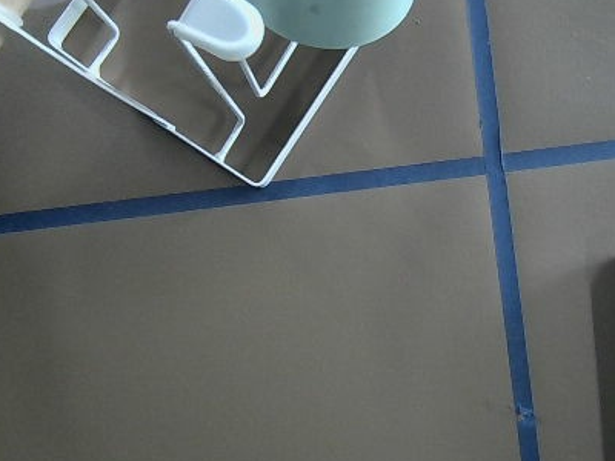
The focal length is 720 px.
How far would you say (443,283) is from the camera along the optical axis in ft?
1.209

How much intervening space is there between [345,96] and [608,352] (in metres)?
0.193

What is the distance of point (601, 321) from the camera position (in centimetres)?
36.2

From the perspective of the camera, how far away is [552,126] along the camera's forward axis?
0.366 m

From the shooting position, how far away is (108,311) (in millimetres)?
380

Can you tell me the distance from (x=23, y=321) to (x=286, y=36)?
21.1 centimetres

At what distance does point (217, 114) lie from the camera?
0.377 metres

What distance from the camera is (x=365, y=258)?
372 mm

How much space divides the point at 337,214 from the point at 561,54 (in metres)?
0.144

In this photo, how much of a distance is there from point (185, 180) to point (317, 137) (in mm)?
72

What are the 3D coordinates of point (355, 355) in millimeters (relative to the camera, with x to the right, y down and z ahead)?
(25, 66, 371)

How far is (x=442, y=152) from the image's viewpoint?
0.370 meters

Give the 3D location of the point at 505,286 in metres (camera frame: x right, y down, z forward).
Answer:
(0.103, 0.029, 0.366)

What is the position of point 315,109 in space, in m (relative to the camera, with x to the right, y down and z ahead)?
(0.005, -0.062, 0.373)

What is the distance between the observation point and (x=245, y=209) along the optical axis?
0.376 meters

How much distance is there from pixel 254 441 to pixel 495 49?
240 millimetres

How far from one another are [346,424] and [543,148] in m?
0.178

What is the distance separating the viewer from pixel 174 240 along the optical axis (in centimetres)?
37.8
